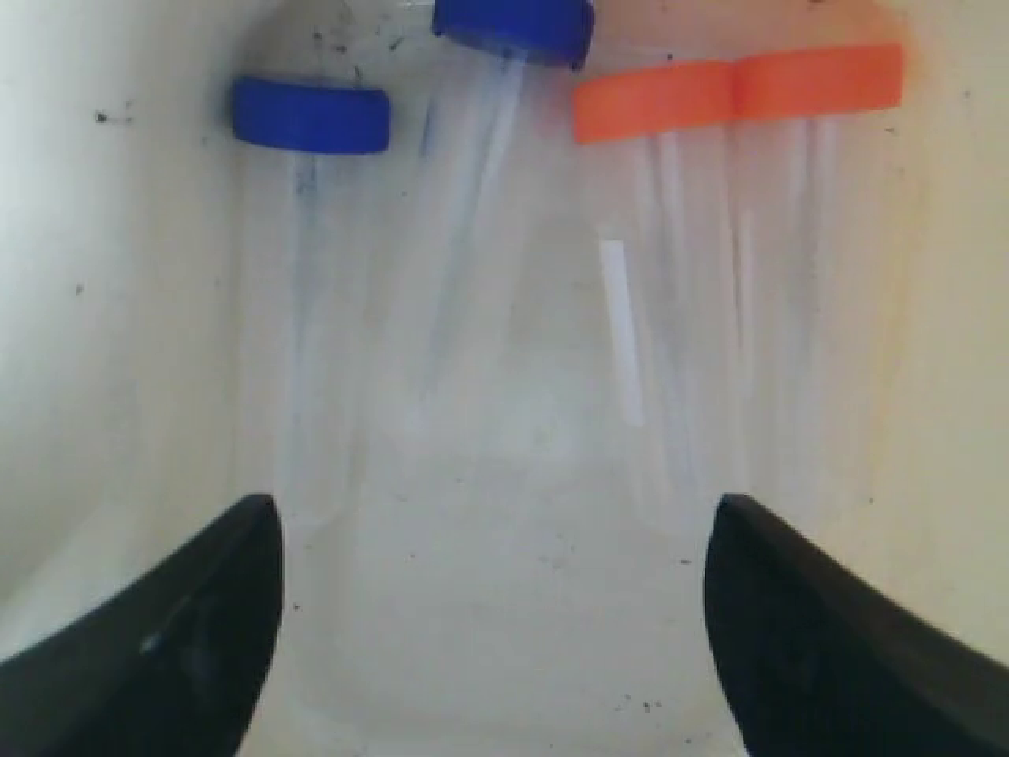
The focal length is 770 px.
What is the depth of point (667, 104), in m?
0.168
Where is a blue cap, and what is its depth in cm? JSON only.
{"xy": [320, 117], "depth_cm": 16.7}
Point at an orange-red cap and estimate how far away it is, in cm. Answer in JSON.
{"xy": [685, 95], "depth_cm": 16.8}
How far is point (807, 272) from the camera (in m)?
0.197
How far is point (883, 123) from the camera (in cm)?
18.6
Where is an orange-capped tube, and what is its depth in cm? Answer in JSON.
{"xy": [814, 133], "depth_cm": 18.9}
